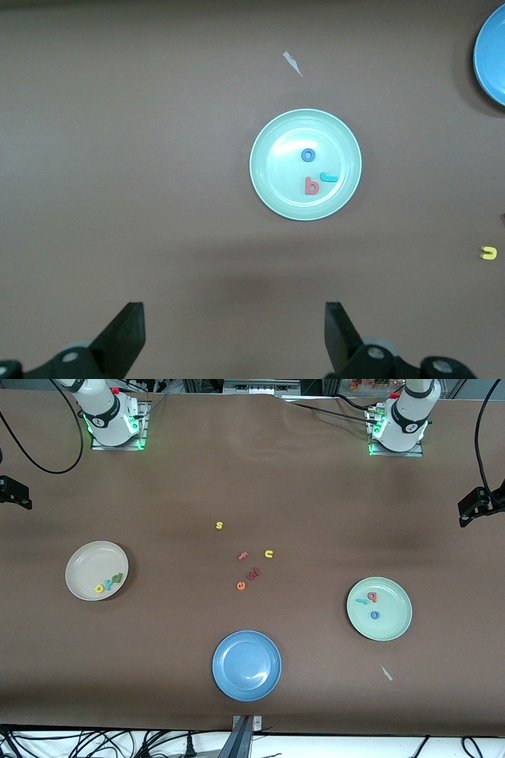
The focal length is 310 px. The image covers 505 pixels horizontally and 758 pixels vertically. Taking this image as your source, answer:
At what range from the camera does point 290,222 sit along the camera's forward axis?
57.1cm

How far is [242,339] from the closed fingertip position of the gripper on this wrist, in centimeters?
47.4

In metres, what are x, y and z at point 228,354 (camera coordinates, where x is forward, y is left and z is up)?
(0.587, 0.051, -0.311)

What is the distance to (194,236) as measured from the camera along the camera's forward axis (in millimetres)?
578

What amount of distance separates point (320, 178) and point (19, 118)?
0.582m

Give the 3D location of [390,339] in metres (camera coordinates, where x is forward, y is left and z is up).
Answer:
(0.575, -0.257, -0.277)

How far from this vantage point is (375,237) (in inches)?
22.33

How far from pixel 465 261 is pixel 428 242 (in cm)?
7.7

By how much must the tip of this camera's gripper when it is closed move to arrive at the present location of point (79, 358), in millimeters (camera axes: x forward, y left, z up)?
(-62, 49, 6)

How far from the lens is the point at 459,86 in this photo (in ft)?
1.801

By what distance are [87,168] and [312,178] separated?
1.392 feet

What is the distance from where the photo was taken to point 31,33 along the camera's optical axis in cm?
57.0

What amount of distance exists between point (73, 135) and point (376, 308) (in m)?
0.660

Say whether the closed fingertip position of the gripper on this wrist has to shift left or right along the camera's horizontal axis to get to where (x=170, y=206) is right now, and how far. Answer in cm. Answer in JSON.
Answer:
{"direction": "left", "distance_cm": 14.8}

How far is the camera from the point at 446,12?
1.781 feet

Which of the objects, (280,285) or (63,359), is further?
(280,285)

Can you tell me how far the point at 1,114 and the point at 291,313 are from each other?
0.670 meters

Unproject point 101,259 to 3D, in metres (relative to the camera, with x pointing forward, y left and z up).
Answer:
(0.587, 0.296, -0.128)

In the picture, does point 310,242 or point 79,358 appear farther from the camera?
point 310,242

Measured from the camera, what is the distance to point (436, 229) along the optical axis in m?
0.563

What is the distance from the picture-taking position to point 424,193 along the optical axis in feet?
1.839

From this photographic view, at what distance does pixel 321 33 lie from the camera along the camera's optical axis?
1.812 ft

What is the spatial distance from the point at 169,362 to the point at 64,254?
29.4cm

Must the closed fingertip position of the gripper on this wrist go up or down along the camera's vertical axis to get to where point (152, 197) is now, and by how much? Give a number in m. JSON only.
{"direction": "up", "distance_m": 0.053}

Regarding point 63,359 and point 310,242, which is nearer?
point 63,359
